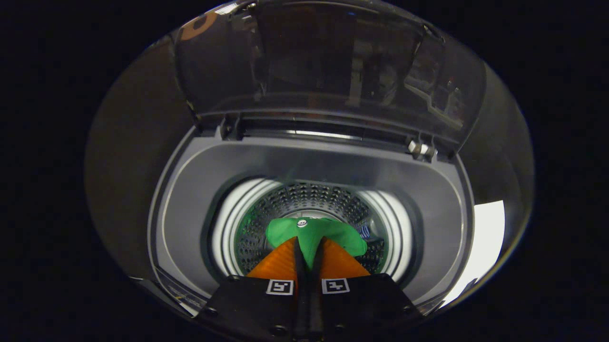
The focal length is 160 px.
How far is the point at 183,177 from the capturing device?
13.9 cm

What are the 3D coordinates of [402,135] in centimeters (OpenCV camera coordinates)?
(10.7, -5.4, 14.7)

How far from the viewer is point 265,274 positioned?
3.06 inches

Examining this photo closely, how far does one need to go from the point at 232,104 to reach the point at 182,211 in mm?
153

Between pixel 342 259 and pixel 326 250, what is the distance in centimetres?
1.9

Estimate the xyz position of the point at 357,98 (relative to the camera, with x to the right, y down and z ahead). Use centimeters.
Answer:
(4.7, -8.6, 12.5)

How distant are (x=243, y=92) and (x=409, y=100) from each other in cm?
16.9

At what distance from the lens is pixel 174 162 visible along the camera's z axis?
0.14 meters

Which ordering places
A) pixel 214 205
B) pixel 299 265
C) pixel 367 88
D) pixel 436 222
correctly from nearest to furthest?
pixel 299 265
pixel 367 88
pixel 436 222
pixel 214 205

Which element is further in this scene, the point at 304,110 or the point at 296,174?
the point at 296,174

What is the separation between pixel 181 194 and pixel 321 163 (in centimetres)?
16.9

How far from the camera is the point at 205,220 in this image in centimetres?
16.8

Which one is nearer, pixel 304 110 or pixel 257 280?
pixel 257 280

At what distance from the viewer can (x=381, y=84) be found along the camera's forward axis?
10.6 centimetres

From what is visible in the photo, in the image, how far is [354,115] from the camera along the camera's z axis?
5.52 inches

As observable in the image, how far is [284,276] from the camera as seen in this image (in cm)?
7.8

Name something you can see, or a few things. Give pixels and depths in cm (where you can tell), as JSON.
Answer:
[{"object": "grey plastic top panel", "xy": [200, 199], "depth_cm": 16.3}, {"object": "white inner ring", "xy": [229, 228]}, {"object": "green garment", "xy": [332, 235]}]

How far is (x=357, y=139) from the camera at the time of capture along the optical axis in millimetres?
158
